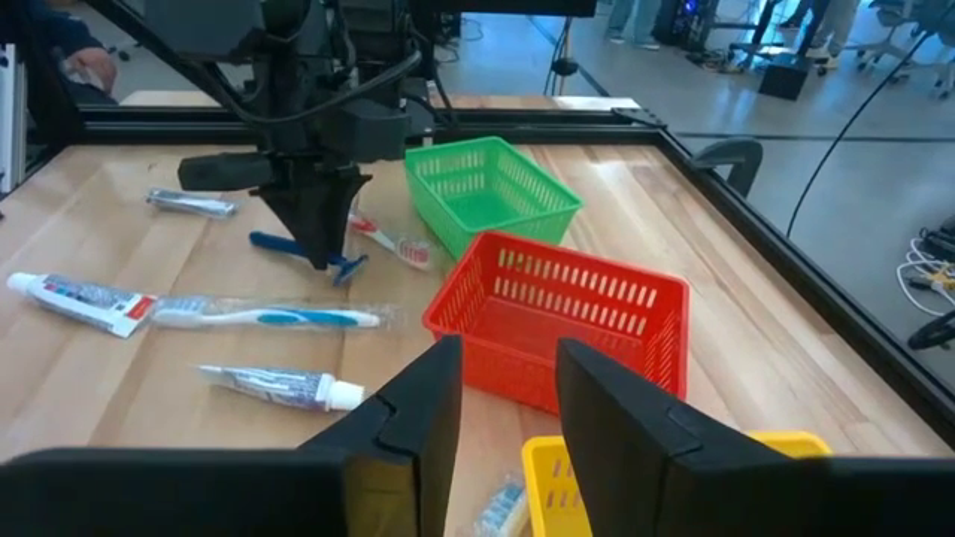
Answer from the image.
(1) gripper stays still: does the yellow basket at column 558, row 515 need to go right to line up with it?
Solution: no
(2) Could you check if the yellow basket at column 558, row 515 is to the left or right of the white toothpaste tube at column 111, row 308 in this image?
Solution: right
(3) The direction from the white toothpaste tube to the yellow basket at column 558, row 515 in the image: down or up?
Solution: down
